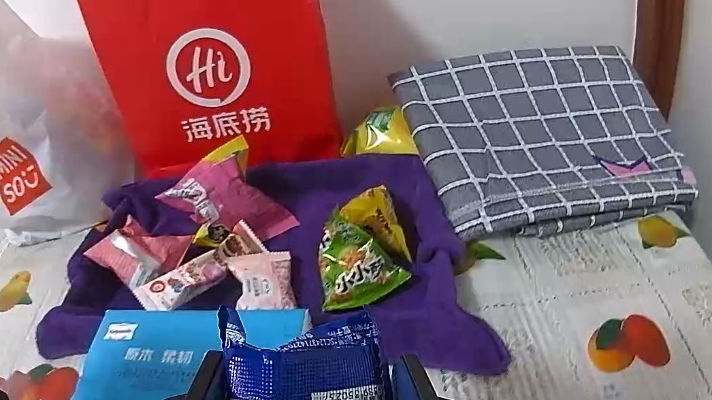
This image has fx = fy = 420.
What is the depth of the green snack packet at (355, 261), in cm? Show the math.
Actual size: about 5.7 cm
Edge pixels: (324, 293), (376, 241)
Apparent size = sqrt((376 - 324)^2 + (293 - 241)^2) = 74 px
Distance from the camera = focal length * actual size / apparent size = 420 * 5.7 / 74 = 32.4 cm
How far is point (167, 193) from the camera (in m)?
0.369
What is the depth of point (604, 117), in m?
0.391
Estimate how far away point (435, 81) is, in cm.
42.9
